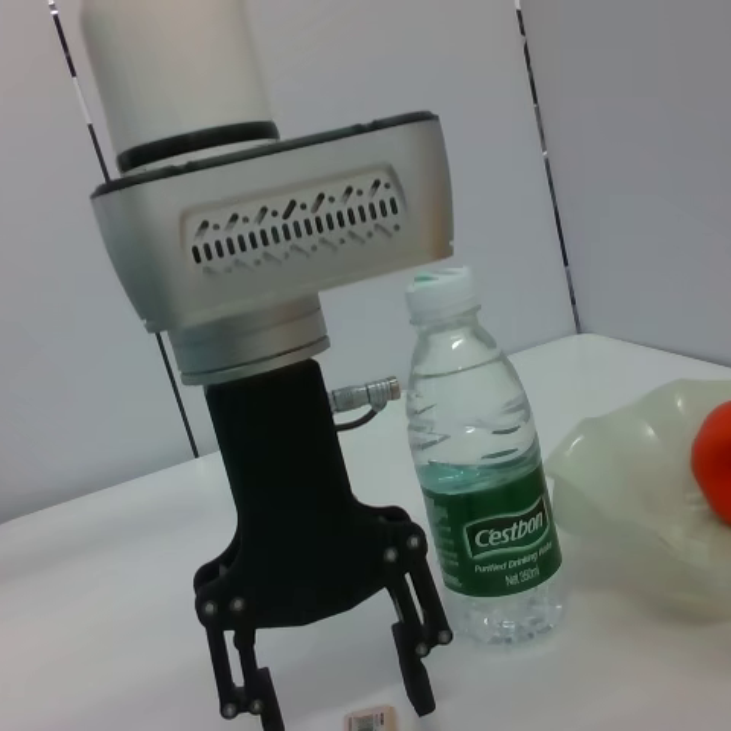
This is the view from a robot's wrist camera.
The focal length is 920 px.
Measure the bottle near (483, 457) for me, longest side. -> I'd put the bottle near (483, 457) at 17.9 cm.
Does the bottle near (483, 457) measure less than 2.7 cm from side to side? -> No
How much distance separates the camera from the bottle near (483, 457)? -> About 41.7 cm.
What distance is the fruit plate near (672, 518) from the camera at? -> Estimated at 51.3 cm.
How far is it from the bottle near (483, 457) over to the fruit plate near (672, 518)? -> Roughly 15.6 cm.
